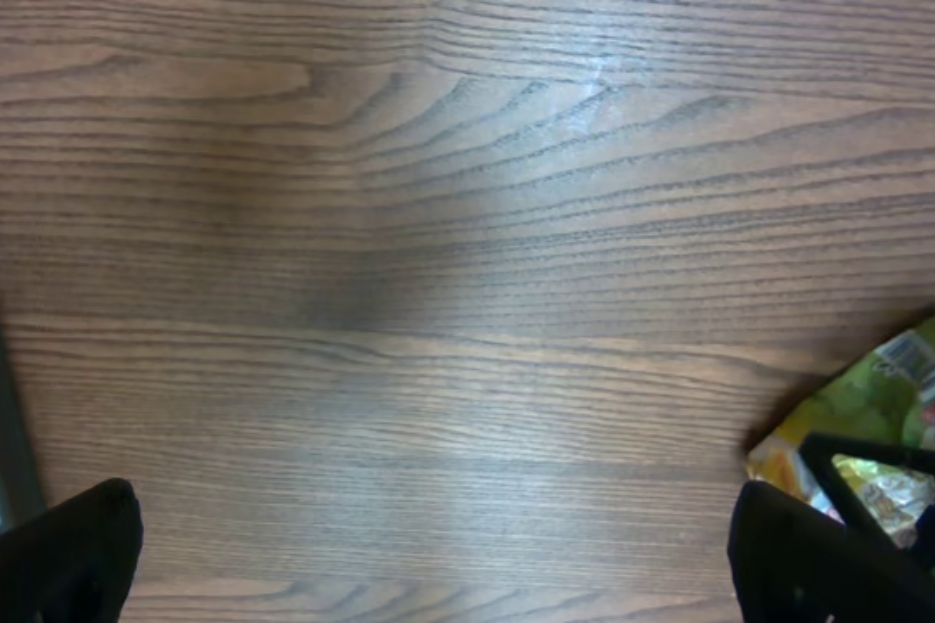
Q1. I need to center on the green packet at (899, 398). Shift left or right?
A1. Right.

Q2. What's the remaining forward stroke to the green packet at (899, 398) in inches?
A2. ~6.0 inches.

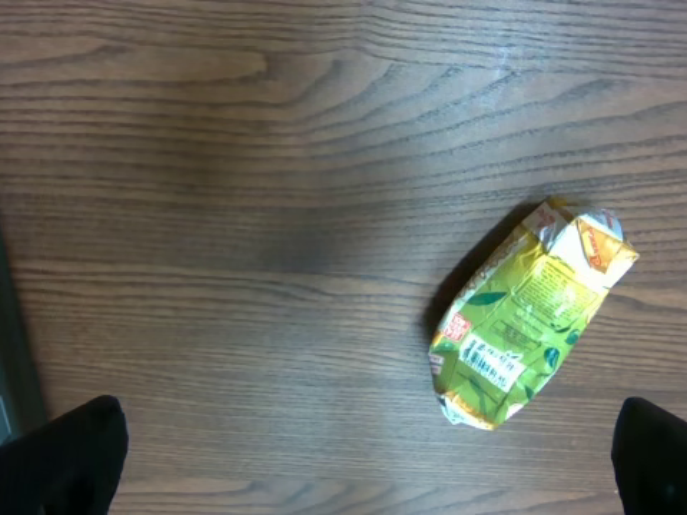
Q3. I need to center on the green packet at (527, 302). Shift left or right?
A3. Right.

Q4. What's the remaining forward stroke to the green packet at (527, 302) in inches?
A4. ~5.4 inches.

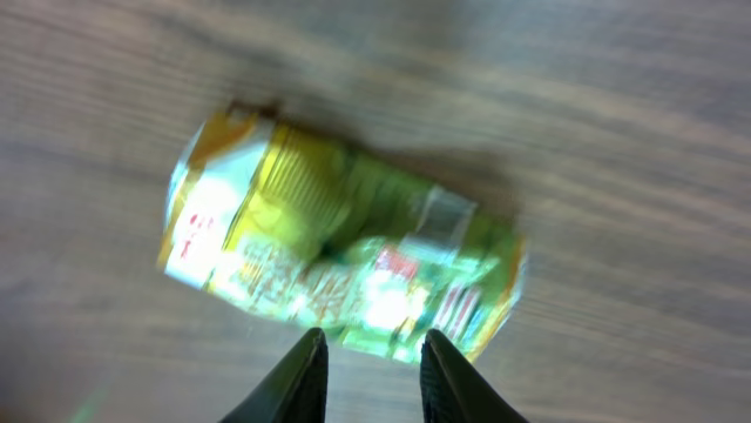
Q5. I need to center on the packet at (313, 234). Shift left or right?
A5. Left.

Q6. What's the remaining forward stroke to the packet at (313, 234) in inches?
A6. ~1.9 inches.

